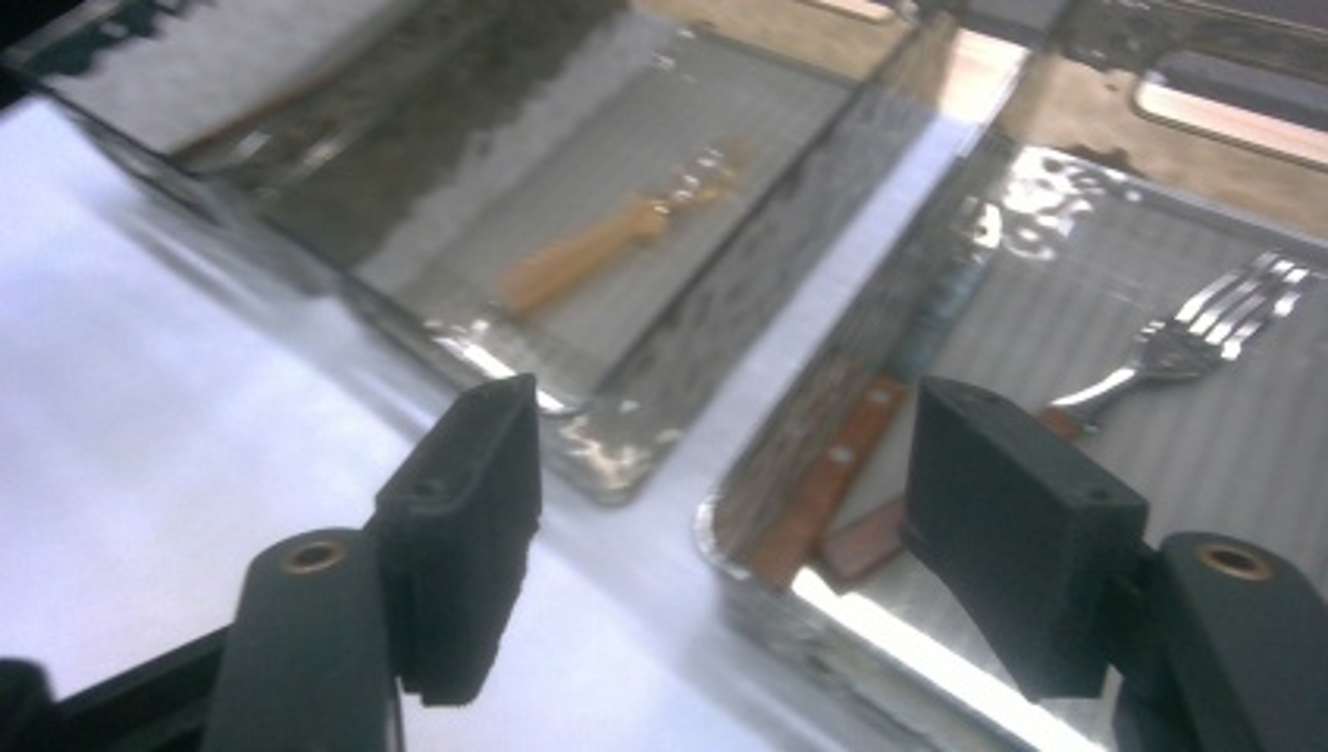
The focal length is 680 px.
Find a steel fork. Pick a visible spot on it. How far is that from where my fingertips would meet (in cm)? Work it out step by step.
Where the fingertips would meet: pixel (716, 416), depth: about 11.2 cm
Steel fork: pixel (1188, 343), depth: about 25.5 cm
Ahead = object depth - fingertip depth = 25.5 - 11.2 = 14.3 cm
Right of the fingertips: about 19.0 cm
Down from the fingertips: about -1.9 cm
Straight-line distance = sqrt(ahead^2 + right^2 + down^2) = sqrt(14.3^2 + 19.0^2 + (-1.9)^2) = 23.9 cm
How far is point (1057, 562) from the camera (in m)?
0.070
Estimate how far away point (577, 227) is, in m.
0.316
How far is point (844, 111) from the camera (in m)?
0.230
